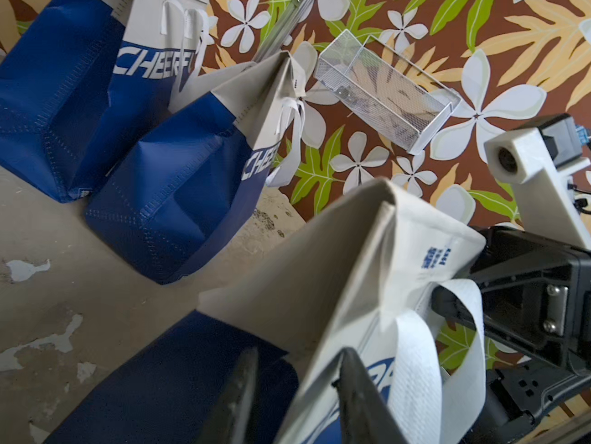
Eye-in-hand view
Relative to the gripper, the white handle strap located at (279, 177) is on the left.
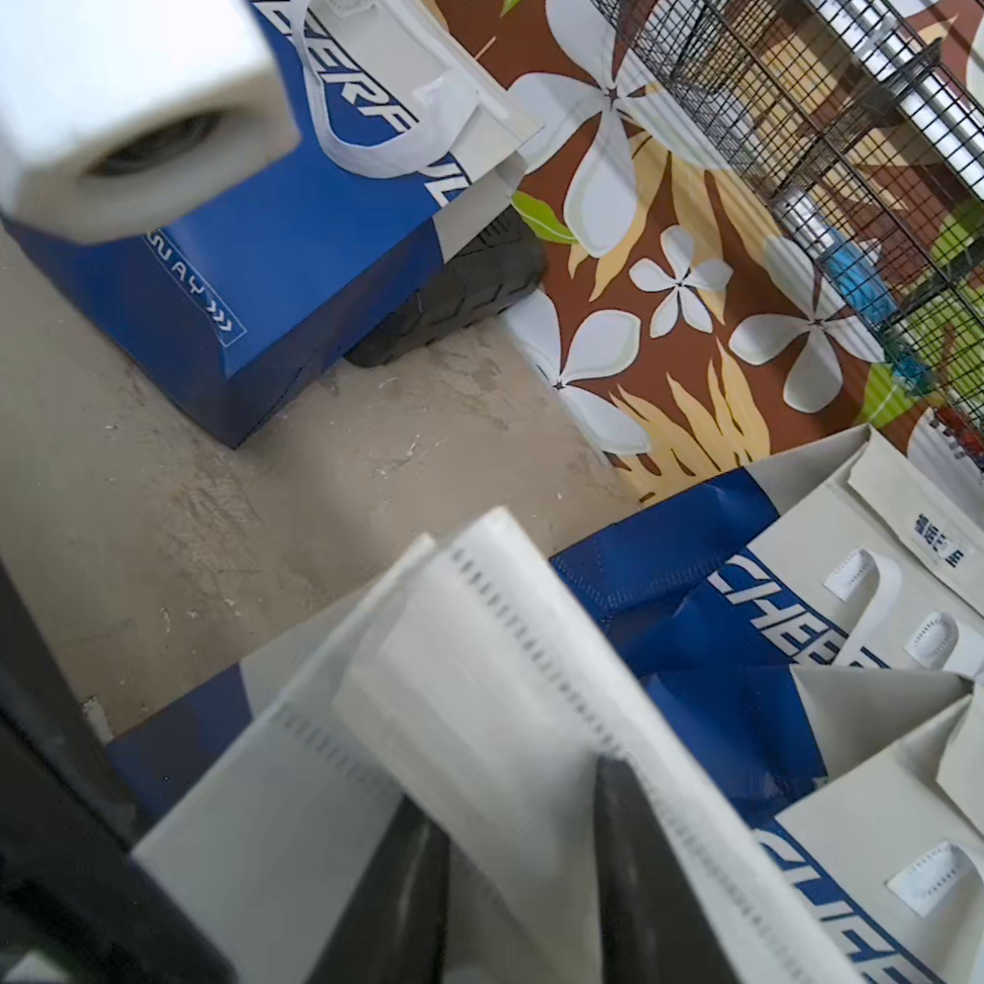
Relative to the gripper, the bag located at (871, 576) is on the right.
